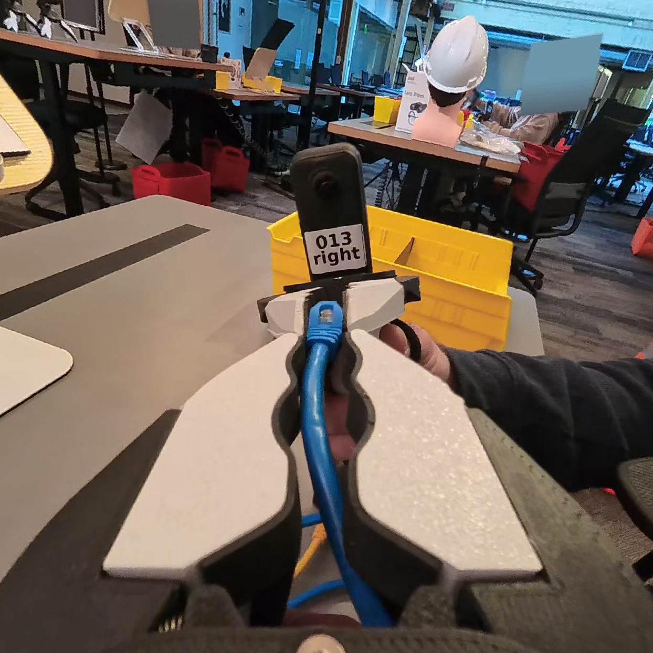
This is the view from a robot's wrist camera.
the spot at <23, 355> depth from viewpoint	0.393 m
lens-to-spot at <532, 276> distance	2.874 m
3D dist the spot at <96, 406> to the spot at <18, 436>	0.058 m
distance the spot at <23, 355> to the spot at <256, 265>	0.346 m
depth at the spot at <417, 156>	1.756 m
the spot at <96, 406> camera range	0.355 m
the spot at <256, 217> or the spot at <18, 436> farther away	the spot at <256, 217>
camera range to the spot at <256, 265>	0.666 m
